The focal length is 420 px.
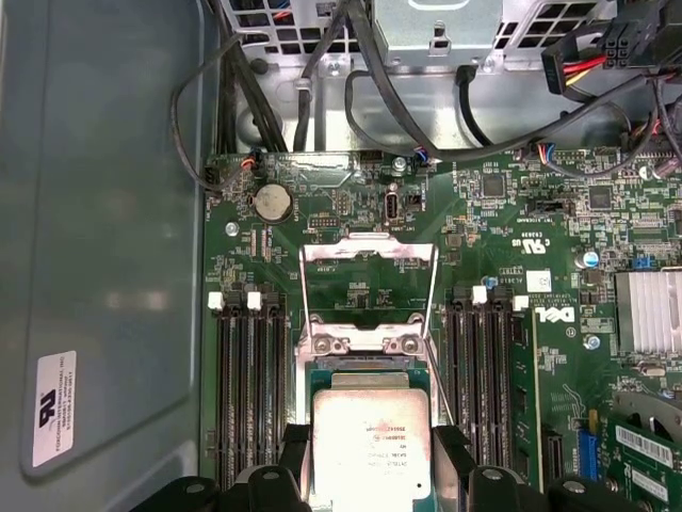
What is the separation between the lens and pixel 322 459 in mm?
142

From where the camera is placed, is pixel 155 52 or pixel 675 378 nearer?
pixel 155 52

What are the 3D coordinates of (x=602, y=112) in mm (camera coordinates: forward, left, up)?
(249, -157, 89)

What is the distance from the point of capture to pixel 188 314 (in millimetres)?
222

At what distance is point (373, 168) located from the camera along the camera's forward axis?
0.238 meters

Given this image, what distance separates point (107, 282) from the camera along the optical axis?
0.150m

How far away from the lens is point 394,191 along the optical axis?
224 mm

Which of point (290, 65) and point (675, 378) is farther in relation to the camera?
point (290, 65)

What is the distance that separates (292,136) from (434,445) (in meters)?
0.191

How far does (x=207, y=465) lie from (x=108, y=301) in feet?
0.402

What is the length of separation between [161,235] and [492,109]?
0.199 metres

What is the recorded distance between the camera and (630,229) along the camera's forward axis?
228mm

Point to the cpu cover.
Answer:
(370, 245)

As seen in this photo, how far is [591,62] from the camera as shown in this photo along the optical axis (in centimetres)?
19.2

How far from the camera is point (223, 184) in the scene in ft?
0.738

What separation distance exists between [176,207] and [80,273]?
3.14 inches

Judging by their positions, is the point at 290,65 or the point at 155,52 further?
the point at 290,65

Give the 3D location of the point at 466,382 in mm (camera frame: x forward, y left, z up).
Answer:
(222, -67, -63)
